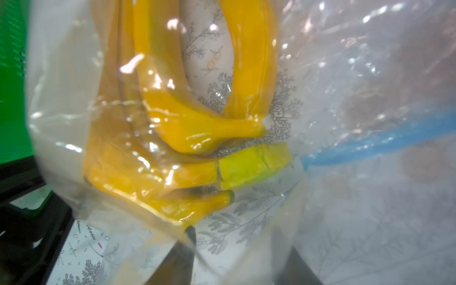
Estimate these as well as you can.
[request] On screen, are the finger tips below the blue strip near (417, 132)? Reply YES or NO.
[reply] YES
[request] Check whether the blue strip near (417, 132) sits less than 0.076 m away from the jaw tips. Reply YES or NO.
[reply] NO
